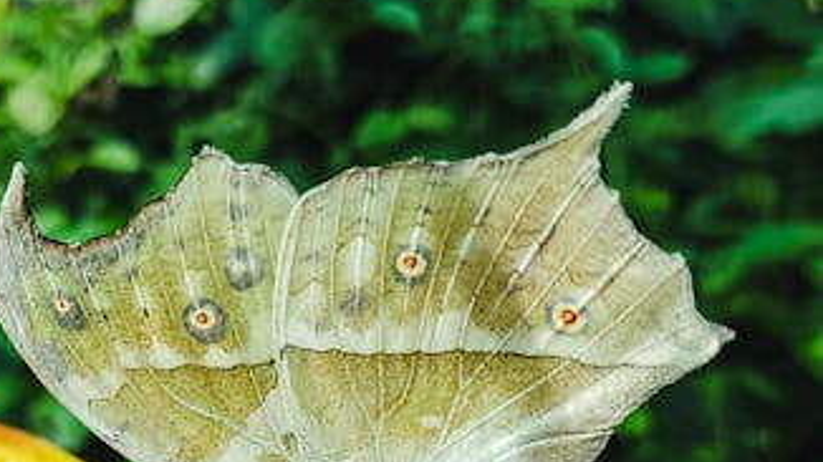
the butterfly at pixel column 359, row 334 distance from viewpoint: 30.9 cm
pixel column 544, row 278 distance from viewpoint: 31.0 cm
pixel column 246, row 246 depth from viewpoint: 31.0 cm
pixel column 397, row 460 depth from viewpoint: 31.7 cm
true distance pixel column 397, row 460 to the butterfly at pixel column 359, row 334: 1.6 cm
